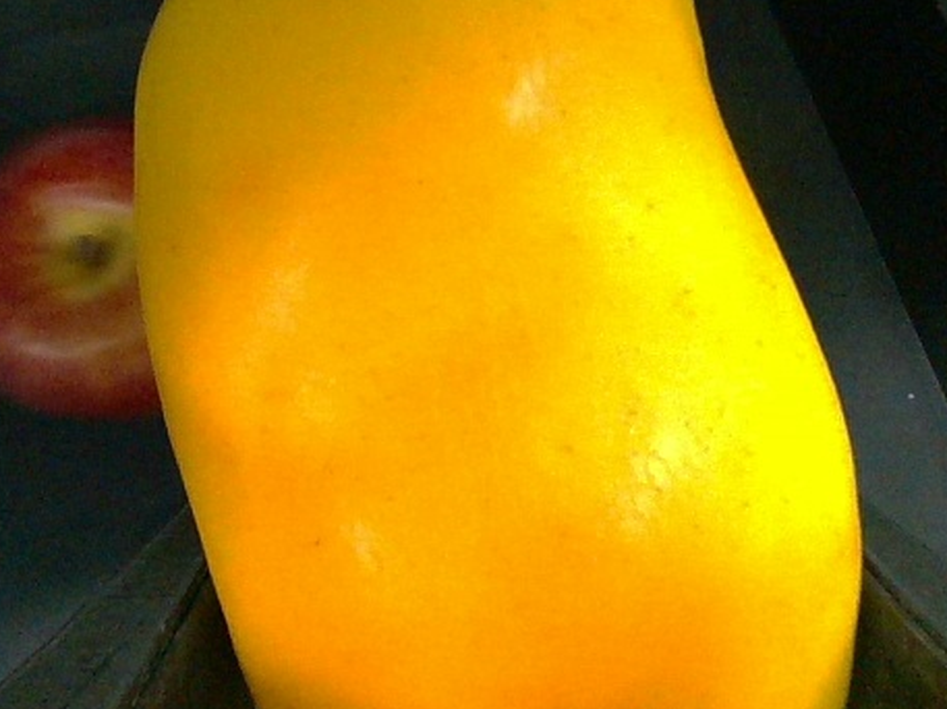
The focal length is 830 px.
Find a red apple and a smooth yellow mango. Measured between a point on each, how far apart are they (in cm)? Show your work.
Red apple: at (48, 270), depth ≈ 18.8 cm
Smooth yellow mango: at (494, 301), depth ≈ 6.3 cm
Difference in the image plane ≈ 9.3 cm
Depth difference = 18.8 - 6.3 = 12.5 cm
Straight-line distance = √(difference in the image plane² + depth difference²) = √(9.3² + 12.5²) = 15.6 cm
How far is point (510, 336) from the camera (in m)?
0.063
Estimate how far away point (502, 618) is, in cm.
6.2
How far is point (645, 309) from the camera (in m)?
0.063
